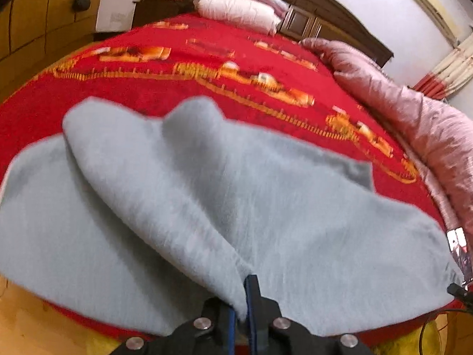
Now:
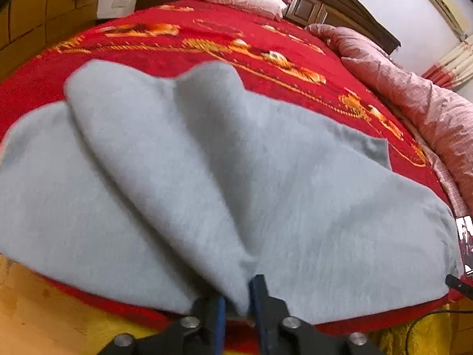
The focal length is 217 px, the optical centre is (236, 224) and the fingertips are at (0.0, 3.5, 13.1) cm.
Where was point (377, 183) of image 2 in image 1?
[359, 205]
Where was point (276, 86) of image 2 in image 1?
[260, 114]
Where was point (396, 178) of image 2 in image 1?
[379, 200]
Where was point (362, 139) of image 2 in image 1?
[344, 164]
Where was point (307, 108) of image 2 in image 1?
[289, 134]
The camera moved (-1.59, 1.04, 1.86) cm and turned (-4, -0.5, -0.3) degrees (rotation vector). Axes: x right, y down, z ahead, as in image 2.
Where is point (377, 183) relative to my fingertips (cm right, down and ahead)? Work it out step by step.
Same point in image 1: (359, 205)
Lens distortion: too large to triangulate
Depth ~ 19.9 cm
Right of the camera ~ 15.5 cm
Down from the camera ~ -4.6 cm
Offset = (right, down, depth) - fingertips = (15.5, -4.6, 19.9) - (0.0, 3.5, 13.1) = (15.5, -8.1, 6.8) cm
Is that point where the fingertips would close? no
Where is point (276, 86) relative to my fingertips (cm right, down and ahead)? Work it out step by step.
Same point in image 1: (260, 114)
Lens distortion: too large to triangulate
Depth ~ 24.5 cm
Right of the camera ~ 5.3 cm
Down from the camera ~ -18.5 cm
Offset = (right, down, depth) - fingertips = (5.3, -18.5, 24.5) - (0.0, 3.5, 13.1) = (5.3, -22.0, 11.4) cm
Is that point where the fingertips would close? no
